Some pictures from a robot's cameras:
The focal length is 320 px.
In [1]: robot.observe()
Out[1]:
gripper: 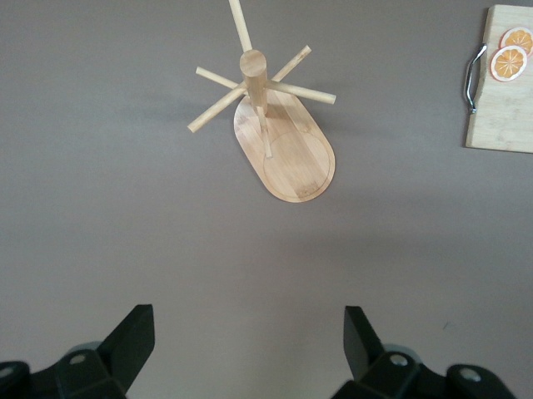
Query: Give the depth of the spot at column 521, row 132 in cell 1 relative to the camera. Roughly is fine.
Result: 57 centimetres.
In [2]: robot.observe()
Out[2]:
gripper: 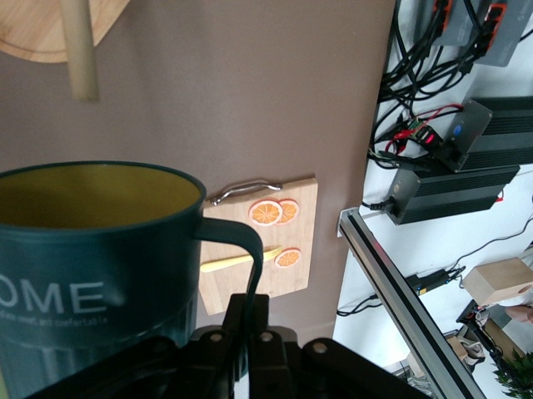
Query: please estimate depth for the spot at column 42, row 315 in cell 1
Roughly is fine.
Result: 63 centimetres.
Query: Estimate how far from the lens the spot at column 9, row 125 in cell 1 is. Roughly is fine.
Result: 58 centimetres.
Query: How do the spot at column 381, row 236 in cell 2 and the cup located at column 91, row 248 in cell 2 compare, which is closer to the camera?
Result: The cup located at column 91, row 248 in cell 2.
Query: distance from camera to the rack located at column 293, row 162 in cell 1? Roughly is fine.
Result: 58 centimetres.
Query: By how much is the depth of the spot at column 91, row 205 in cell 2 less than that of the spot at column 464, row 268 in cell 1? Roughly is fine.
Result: 47 centimetres.
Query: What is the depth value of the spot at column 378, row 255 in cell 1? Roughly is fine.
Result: 61 centimetres.
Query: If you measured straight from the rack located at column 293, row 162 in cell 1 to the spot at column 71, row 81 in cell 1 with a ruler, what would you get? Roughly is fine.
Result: 42 centimetres.
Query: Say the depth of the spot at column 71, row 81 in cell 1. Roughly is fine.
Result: 57 centimetres.
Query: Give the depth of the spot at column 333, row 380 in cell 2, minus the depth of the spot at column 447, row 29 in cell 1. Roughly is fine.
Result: -46 centimetres.
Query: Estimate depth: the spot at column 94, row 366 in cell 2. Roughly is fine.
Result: 10 centimetres.
